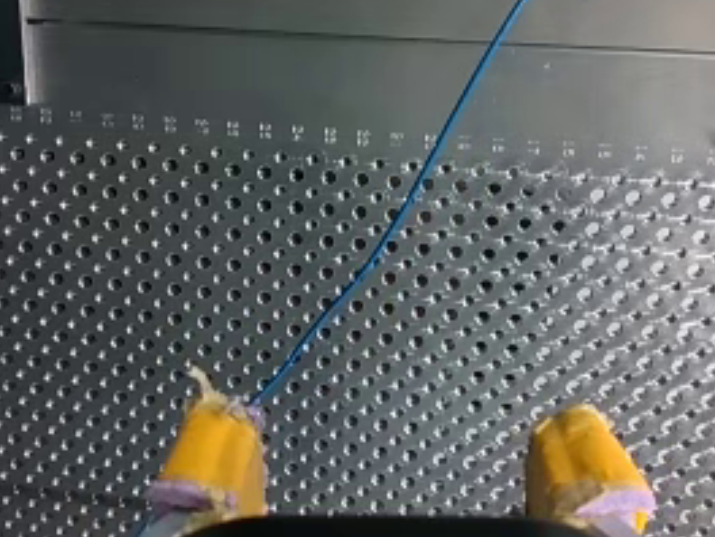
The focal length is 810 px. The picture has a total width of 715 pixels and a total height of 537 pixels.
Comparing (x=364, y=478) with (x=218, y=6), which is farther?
(x=364, y=478)

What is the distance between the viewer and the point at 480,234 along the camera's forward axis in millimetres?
489

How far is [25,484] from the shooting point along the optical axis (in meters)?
0.590

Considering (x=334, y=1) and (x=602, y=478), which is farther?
(x=334, y=1)

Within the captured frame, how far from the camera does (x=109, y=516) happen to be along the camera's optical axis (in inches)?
23.03

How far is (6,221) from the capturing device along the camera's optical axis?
541mm

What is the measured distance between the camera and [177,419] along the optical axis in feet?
1.821

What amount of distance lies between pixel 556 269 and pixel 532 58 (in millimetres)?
123

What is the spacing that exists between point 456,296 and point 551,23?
16.6 centimetres

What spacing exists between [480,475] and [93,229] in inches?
11.70

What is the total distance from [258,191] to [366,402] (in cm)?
15.2

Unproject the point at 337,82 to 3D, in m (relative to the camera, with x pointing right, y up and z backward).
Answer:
(-0.012, 0.108, -0.482)

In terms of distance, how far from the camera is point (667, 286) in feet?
1.565

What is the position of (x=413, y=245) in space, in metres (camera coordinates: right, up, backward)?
(0.034, 0.014, -0.498)

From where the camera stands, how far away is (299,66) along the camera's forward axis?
1.586 ft

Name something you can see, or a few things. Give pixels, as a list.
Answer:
- cable [399,218]

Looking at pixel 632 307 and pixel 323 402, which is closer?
pixel 632 307

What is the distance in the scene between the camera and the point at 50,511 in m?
0.592
